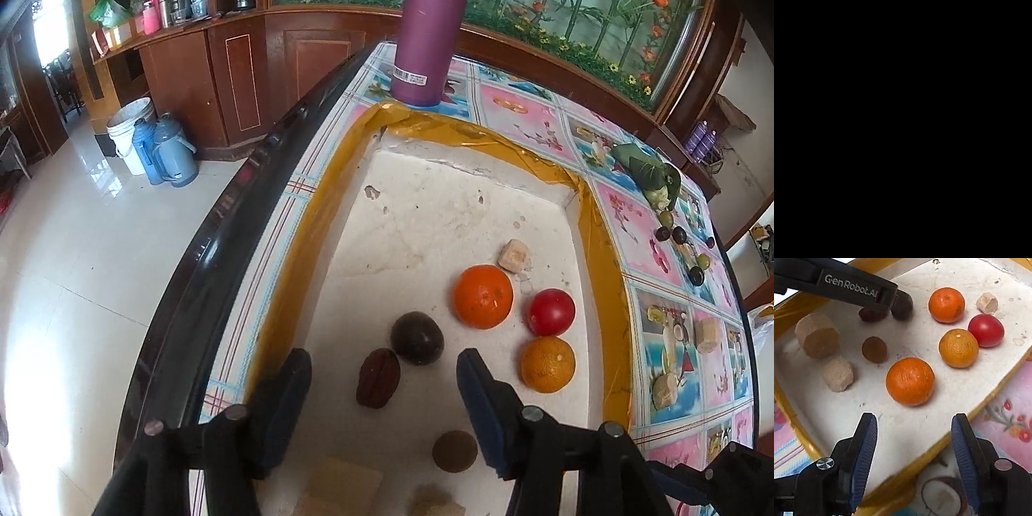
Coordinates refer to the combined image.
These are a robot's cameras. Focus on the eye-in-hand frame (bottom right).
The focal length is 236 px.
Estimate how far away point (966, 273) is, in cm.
28.1
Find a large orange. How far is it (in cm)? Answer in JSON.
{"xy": [909, 381], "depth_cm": 16.2}
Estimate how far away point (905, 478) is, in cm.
12.1
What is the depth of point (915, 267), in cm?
29.0
